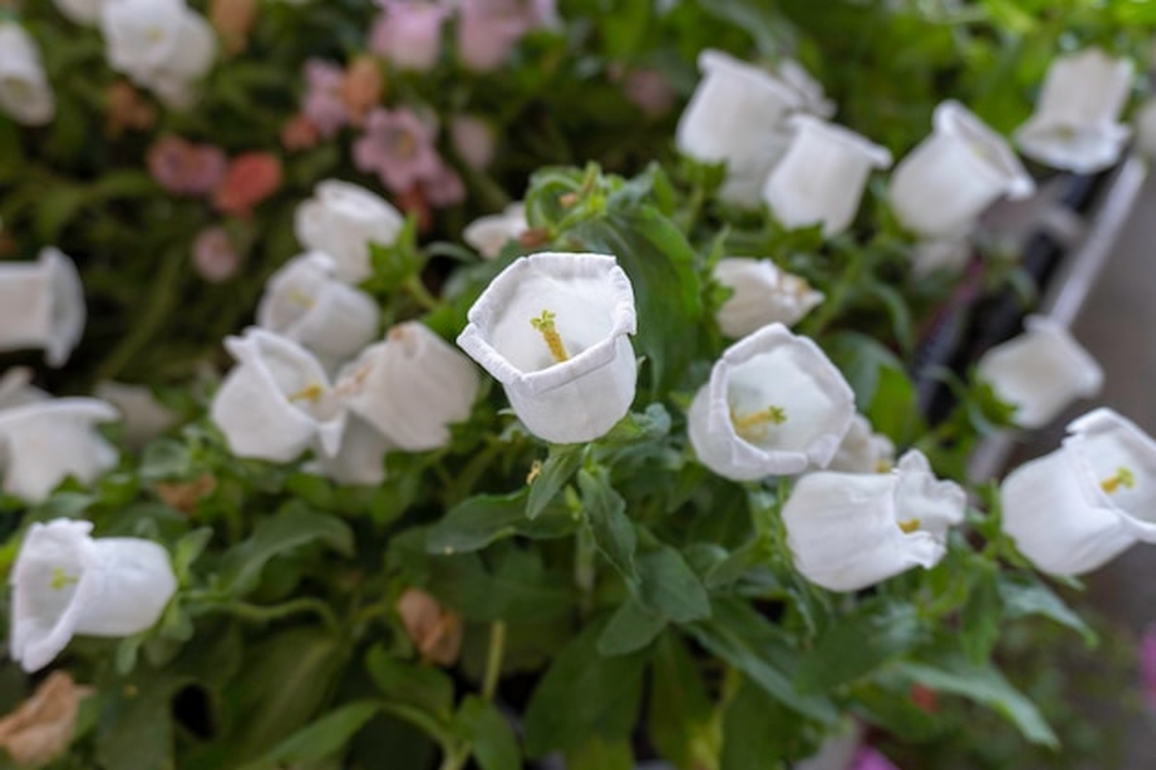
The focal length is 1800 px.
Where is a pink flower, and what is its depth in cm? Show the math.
Pixel: (397, 148)
Endpoints: (366, 126), (436, 174)
Size in the image = √((436 - 366)² + (174 - 126)²) = 85 px
True size ≈ 3.4 cm
Depth = focal length × true size / size in the image = 1800 × 3.4 / 85 = 72.0 cm
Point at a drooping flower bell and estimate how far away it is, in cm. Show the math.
Pixel: (558, 342)
Endpoints: (532, 255), (588, 440)
Size in the image = √((588 - 532)² + (440 - 255)²) = 193 px
True size ≈ 4.8 cm
Depth = focal length × true size / size in the image = 1800 × 4.8 / 193 = 44.8 cm
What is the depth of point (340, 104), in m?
0.72
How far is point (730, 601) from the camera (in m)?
0.53
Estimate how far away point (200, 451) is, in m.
0.56
